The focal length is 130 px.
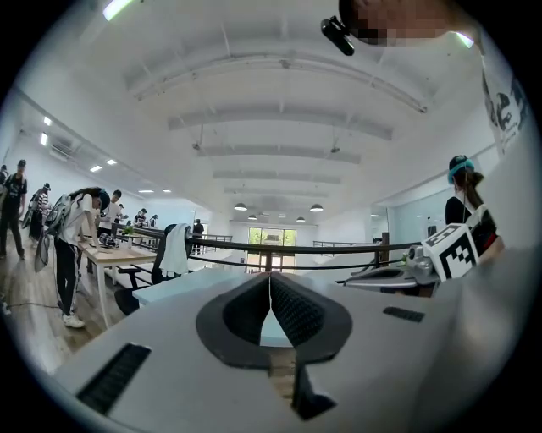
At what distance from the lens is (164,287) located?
22.02 inches

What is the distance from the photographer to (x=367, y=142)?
9.281ft

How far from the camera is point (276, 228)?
21.162 feet

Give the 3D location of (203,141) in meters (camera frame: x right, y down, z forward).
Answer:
(-1.951, -2.113, 3.233)

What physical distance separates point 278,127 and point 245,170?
2.38 m

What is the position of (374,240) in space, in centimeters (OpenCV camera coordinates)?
(379.7, 100.6, 379.8)

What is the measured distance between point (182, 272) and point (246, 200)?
567.9 cm

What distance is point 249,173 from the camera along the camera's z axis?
496.8cm

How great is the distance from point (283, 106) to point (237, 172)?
322.1 centimetres

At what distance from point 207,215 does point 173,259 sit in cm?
475.9

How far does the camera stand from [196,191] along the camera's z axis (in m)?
4.08

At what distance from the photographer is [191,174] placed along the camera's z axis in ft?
12.18

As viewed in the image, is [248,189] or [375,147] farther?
[248,189]

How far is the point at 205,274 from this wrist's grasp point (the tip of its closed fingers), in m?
1.10

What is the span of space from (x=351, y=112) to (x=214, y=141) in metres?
3.60

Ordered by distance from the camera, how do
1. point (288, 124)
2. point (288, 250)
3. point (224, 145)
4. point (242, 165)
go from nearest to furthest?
1. point (288, 250)
2. point (288, 124)
3. point (224, 145)
4. point (242, 165)

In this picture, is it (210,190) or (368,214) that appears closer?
(368,214)

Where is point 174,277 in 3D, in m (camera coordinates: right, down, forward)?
(-0.898, 0.611, 0.953)

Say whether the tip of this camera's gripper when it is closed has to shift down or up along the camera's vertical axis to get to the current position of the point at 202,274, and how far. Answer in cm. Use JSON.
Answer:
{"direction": "down", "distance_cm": 46.6}

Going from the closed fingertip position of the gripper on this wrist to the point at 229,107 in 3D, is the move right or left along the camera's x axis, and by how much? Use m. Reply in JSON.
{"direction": "left", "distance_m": 0.864}

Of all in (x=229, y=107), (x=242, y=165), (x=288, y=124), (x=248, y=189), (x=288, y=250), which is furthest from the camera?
(x=248, y=189)

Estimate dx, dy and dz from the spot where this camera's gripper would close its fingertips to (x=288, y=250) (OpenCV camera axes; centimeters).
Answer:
(19.2, 35.6, 122.5)

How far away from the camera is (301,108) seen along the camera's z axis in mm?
2198

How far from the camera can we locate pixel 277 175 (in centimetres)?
501.0

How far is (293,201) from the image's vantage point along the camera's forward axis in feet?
21.60

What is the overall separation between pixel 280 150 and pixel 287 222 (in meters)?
3.81

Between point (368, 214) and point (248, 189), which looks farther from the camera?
point (248, 189)
